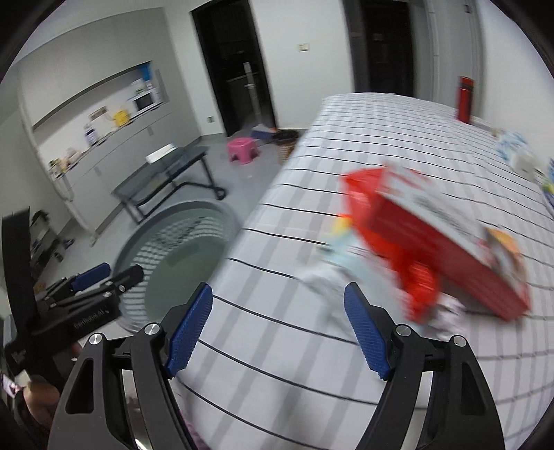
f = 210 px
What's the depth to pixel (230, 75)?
Approximately 227 cm.
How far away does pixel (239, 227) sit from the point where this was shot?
Somewhere near 30 cm.
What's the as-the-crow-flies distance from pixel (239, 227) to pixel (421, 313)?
The distance is about 24 cm.
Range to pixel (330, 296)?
14 cm or so.
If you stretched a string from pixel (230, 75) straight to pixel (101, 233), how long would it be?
Looks like 259 cm.
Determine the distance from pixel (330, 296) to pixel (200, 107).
It's about 314 cm.
